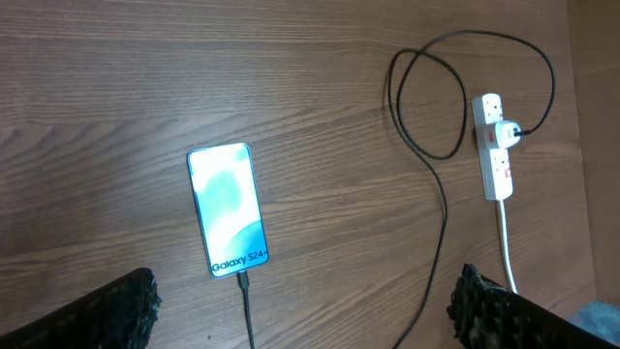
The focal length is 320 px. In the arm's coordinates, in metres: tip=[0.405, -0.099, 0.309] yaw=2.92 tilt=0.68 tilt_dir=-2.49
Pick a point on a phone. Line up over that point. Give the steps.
Phone: at (220, 164)
Spot straight below the gripper: (187, 213)
Offset right in the image ≈ 0.036 m
Offset up in the image ≈ 0.059 m
Image right, in the arm's axes = (cos(yaw), sin(yaw)) = (cos(2.92), sin(2.92)) = (-0.976, 0.220)
Image up, in the arm's axes = (-sin(yaw), cos(yaw)) = (-0.220, -0.976)
Move = offset right * image right + offset up * image up = 0.036 * (-0.976, 0.220) + 0.059 * (-0.220, -0.976) = (-0.048, -0.050) m
New position = tip + move = (0.405, -0.099) + (-0.048, -0.050) = (0.357, -0.149) m
Length of the move = sqrt((-0.048)^2 + (-0.050)^2) = 0.069 m
Already lined up (within 0.02 m)? 0.069 >= 0.02, so no
